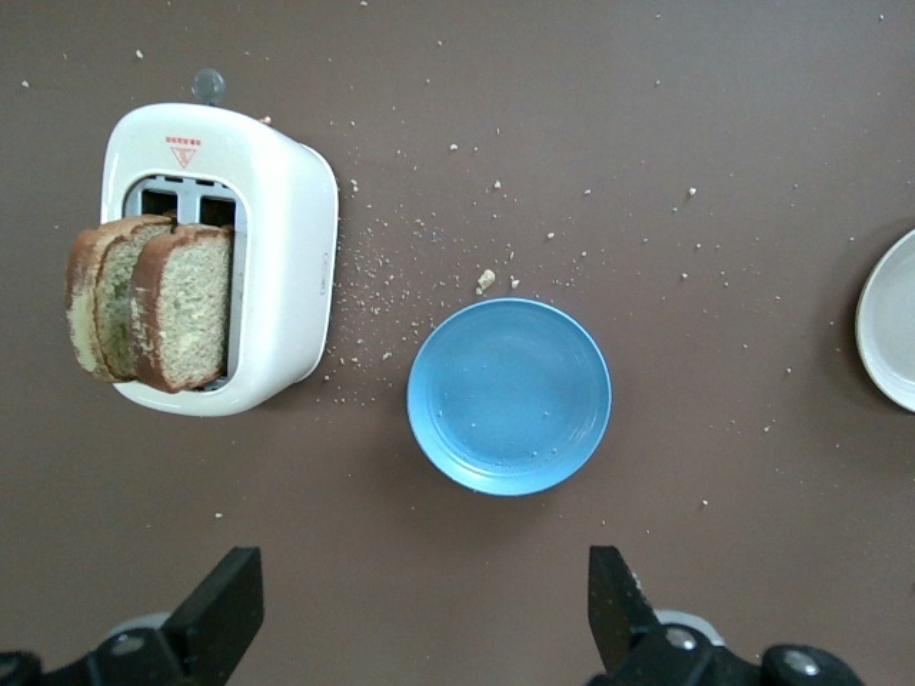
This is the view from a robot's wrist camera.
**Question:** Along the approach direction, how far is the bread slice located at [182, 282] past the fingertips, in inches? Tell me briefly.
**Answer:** 7.4 inches.

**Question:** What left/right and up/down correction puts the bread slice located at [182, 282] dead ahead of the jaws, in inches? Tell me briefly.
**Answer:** Move 6.5 inches left and 3.5 inches up to align with the bread slice located at [182, 282].

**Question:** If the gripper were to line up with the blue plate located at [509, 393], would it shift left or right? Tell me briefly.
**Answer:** The blue plate located at [509, 393]? right.

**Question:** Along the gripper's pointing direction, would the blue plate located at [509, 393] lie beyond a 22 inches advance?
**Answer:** no

